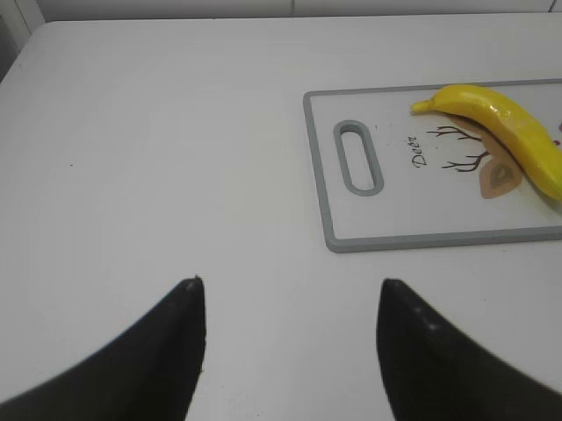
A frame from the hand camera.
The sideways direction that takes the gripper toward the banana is right.
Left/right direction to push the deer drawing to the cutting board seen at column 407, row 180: left.
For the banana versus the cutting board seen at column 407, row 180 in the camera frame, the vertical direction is up.
